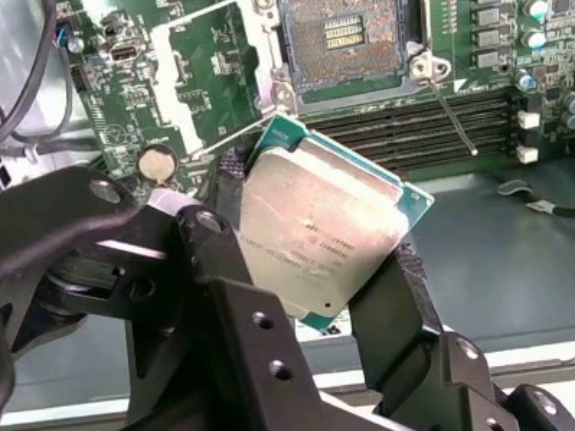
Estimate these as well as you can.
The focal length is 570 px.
> what's the real distance the point at x=77, y=411 to the single cpu @ x=317, y=227
5.5 inches
> what's the real distance the point at x=555, y=117 to the point at x=32, y=26
11.2 inches
> what's the real distance the point at x=166, y=397 to the point at x=188, y=91
9.3 inches
> what's the real distance the point at x=345, y=152 to the point at x=192, y=97
7.1 inches
> Can you tell how far the single cpu @ x=317, y=227 is from the camera?
5.9 inches
> For this image, determine the depth of the point at x=77, y=411.
8.7 inches
